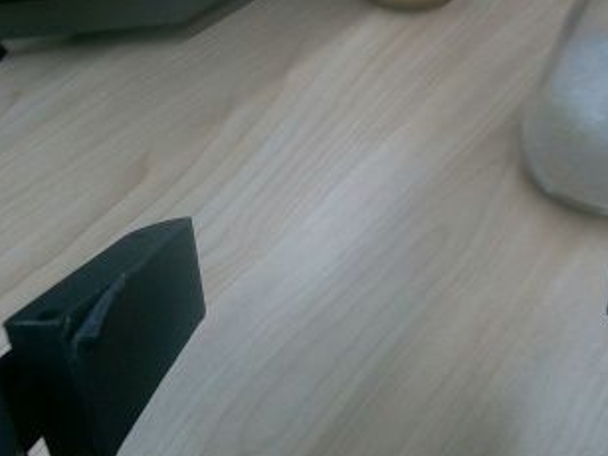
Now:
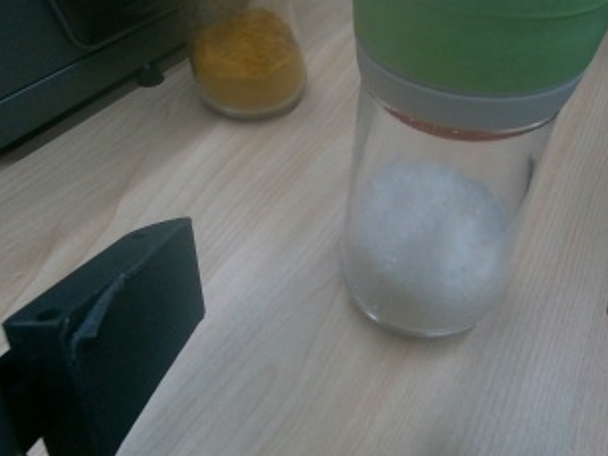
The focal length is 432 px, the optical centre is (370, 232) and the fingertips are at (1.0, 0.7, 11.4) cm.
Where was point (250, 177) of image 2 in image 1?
[410, 62]
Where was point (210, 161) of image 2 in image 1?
[370, 45]
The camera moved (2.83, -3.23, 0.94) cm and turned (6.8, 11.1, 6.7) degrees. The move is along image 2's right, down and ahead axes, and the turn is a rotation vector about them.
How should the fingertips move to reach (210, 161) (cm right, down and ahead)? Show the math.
Same point in image 1: (370, 45)
Lens distortion: small
Corrected for the turn = (370, 45) rotated by (-6.8, -11.1, -6.7) degrees = (268, 106)
Parallax in x = 268 − 210 = 58 px
Pixels from centre = 268 − 370 = -102 px
Depth = (focal length × move right − pixels from centre × move ahead) ÷ parallax = (432 × 2.83 − (-102) × 0.94) ÷ 58 = (1222.56 − (-95.88)) ÷ 58 = 1318.44 ÷ 58 = 22.7 cm
Right of the camera = (x − centre x) × depth ÷ focal length = (210 − 370) × 22.7 ÷ 432 = -8.4 cm
Down from the camera = (y − centre y) × depth ÷ focal length = (161 − 232) × 22.7 ÷ 432 = -3.7 cm
Offset = (right, down, depth) − fingertips = (-8.4, -3.7, 22.7) − (1.0, 0.7, 11.4) = (-9.4, -4.4, 11.3) cm
Between the fingers? no
